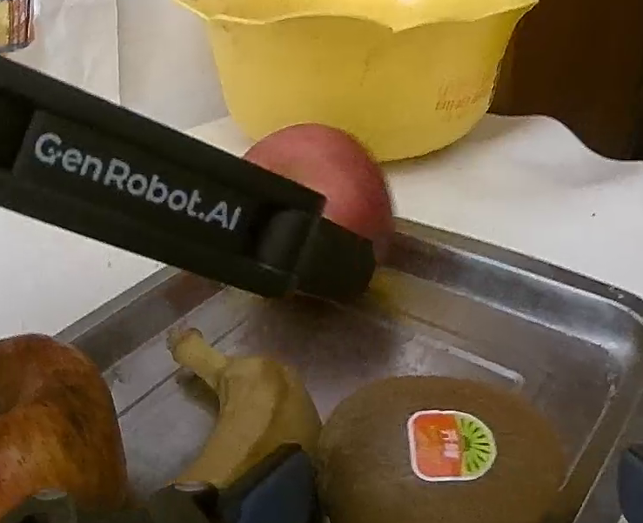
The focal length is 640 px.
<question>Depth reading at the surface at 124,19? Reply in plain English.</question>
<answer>From where the picture was taken, the surface at 124,19 is about 15.8 in away.</answer>
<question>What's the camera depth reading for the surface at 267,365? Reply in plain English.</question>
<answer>The depth of the surface at 267,365 is 8.1 in.</answer>
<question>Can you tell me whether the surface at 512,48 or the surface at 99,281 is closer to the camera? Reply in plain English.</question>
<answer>Measured from the camera, the closer of the surface at 512,48 and the surface at 99,281 is the surface at 99,281.</answer>
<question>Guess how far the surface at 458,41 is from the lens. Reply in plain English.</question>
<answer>In camera coordinates, the surface at 458,41 has a depth of 12.2 in.</answer>
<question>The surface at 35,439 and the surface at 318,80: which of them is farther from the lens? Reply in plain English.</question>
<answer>Of the surface at 35,439 and the surface at 318,80, the one farther from the camera is the surface at 318,80.</answer>
